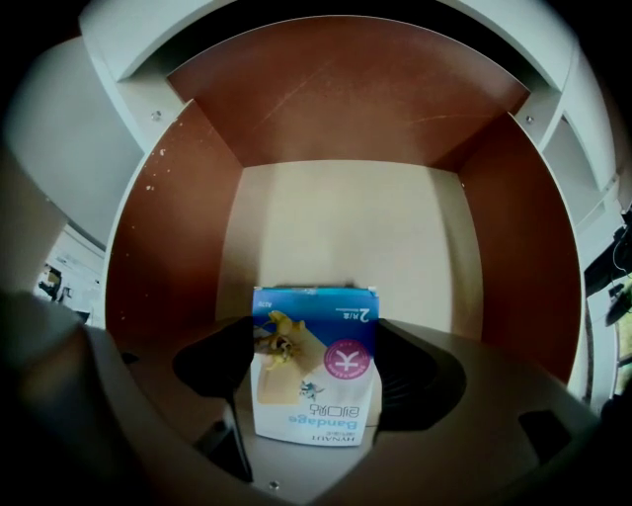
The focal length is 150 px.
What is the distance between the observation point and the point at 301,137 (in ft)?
0.426

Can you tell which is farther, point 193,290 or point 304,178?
point 304,178

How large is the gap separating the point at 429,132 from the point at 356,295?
6.59 inches

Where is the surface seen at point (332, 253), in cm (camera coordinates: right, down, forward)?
(1.6, 0.4, 13.1)

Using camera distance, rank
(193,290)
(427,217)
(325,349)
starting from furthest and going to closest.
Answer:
(427,217) → (193,290) → (325,349)

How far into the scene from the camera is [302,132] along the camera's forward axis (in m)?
0.124

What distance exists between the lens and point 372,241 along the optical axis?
129mm

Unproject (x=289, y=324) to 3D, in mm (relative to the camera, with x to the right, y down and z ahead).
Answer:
(-14, 44, 81)

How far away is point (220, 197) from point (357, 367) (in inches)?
7.33

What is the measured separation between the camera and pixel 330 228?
13.7 centimetres

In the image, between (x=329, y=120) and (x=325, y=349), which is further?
(x=329, y=120)

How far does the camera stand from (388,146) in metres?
0.128

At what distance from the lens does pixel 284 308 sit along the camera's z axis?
0.269ft

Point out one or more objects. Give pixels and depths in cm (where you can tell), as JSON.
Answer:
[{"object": "pale drawer floor", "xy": [336, 226], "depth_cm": 13.6}, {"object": "brown back panel", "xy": [346, 89]}]

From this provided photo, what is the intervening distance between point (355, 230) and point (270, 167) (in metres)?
0.125

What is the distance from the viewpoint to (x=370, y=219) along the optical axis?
0.134 metres

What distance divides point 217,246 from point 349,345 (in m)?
0.145

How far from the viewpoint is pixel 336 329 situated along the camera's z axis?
0.080 meters
